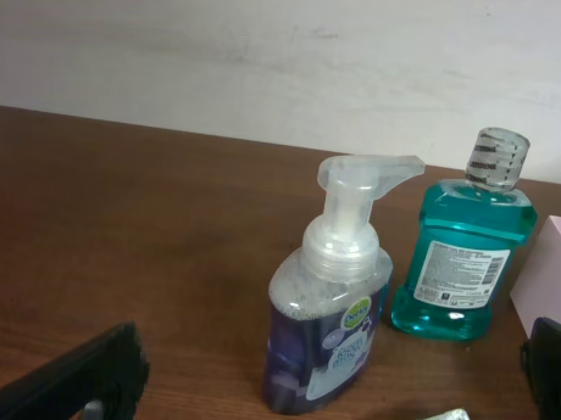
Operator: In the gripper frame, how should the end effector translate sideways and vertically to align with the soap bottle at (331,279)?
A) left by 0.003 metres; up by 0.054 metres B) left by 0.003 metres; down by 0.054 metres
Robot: B
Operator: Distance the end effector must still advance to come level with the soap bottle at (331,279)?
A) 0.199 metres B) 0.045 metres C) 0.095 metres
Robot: C
